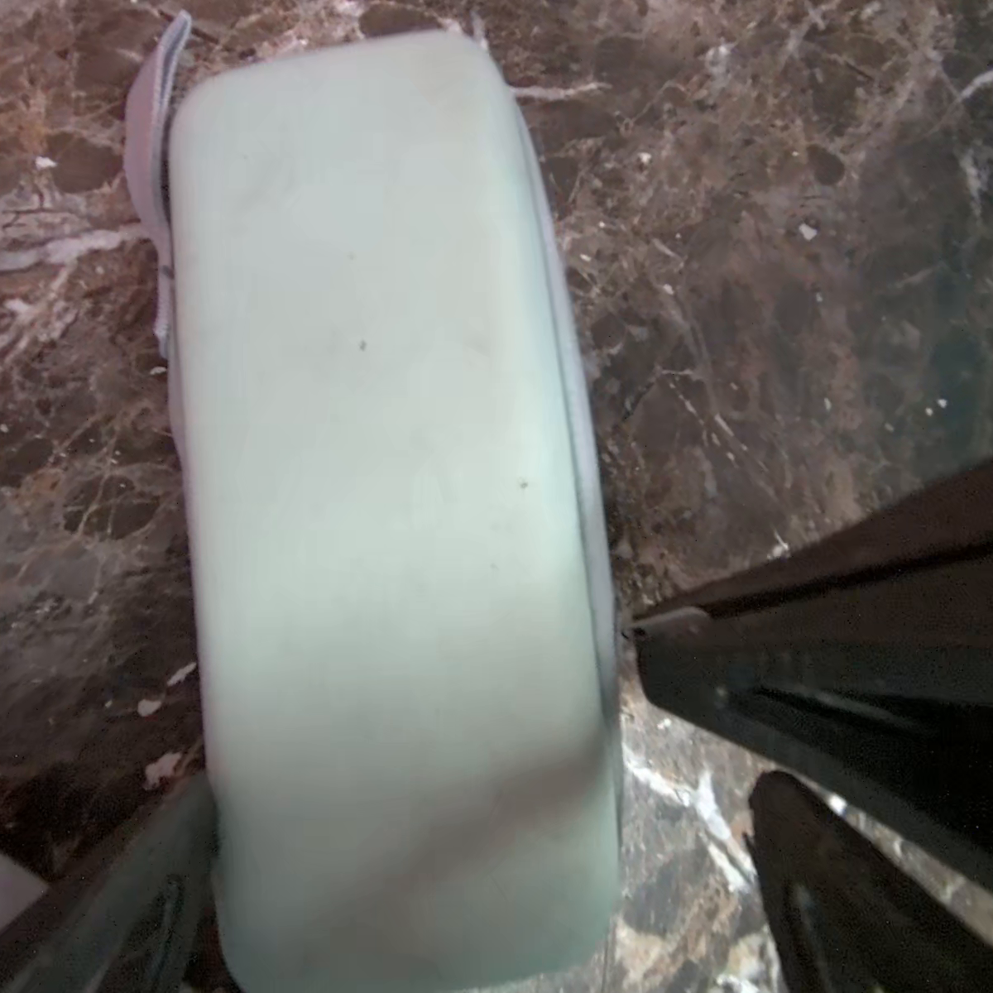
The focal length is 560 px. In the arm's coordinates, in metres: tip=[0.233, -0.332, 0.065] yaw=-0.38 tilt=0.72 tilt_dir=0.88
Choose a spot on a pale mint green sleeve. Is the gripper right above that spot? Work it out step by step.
Pale mint green sleeve: at (391, 482)
Where the gripper would land: (475, 797)
Gap right in the picture ~ -0.017 m
Gap up in the picture ~ 0.049 m
Picture right, in the arm's axes = (cos(yaw), sin(yaw)) = (cos(-0.38), sin(-0.38)) = (0.929, -0.371)
Picture up, in the arm's axes = (-sin(yaw), cos(yaw)) = (0.371, 0.929)
Move = gap right * picture right + gap up * picture up = -0.017 * (0.929, -0.371) + 0.049 * (0.371, 0.929) = (0.002, 0.052) m
New position = tip + move = (0.233, -0.332) + (0.002, 0.052) = (0.235, -0.280) m
Length of the move = sqrt(0.002**2 + 0.052**2) = 0.052 m
Lined up (within 0.02 m)? 0.052 >= 0.02, so no
